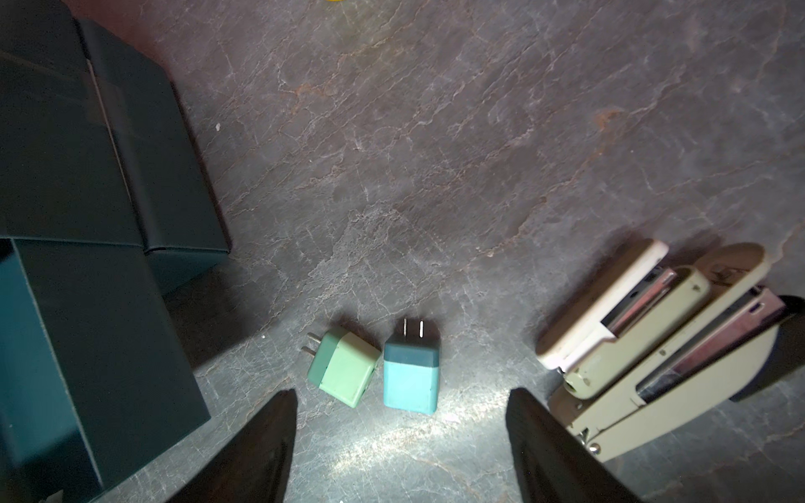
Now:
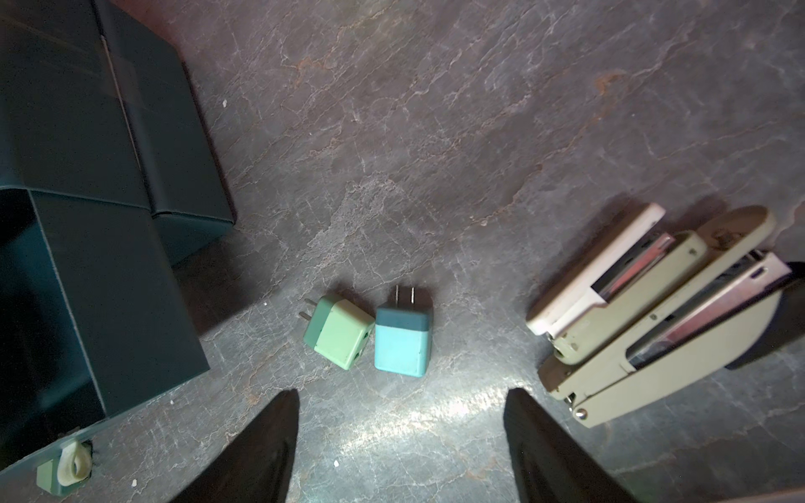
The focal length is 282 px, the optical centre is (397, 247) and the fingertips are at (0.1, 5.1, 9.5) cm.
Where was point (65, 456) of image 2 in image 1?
out of view
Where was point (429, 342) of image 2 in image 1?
[438, 377]
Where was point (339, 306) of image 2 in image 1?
[345, 341]
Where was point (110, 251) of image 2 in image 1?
[101, 299]
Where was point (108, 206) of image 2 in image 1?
[98, 248]
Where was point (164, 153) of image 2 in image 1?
[156, 183]
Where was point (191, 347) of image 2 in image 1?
[190, 397]
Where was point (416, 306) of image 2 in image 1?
[425, 340]
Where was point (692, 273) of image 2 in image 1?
[697, 309]
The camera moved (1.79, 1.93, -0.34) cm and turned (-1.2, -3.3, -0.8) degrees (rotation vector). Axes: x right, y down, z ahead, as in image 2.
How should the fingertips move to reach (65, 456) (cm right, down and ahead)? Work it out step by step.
In image 1: out of view, so can't triangulate
Estimated depth ≈ 17.9 cm
Right of the camera ≈ -21.1 cm
Down from the camera ≈ 12.4 cm
Offset = (right, down, depth) - fingertips = (-21.1, 12.4, 17.9) - (0.1, 5.1, 9.5) = (-21.2, 7.3, 8.4) cm
Between the fingers? no
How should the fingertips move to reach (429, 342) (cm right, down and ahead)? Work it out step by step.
In image 1: (438, 377)
Lens distortion: small, but non-square pixels can throw off triangulation
Estimated depth ≈ 21.5 cm
Right of the camera ≈ 2.4 cm
Down from the camera ≈ 6.8 cm
Offset = (right, down, depth) - fingertips = (2.4, 6.8, 21.5) - (0.1, 5.1, 9.5) = (2.3, 1.7, 12.0) cm
Between the fingers? no
